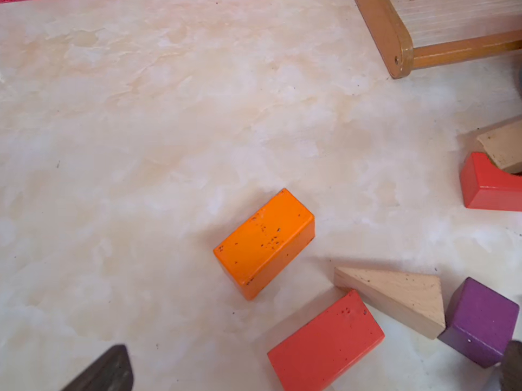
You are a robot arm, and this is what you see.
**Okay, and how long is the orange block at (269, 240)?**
58 mm

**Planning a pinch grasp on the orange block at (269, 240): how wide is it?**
36 mm

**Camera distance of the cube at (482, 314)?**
193 mm

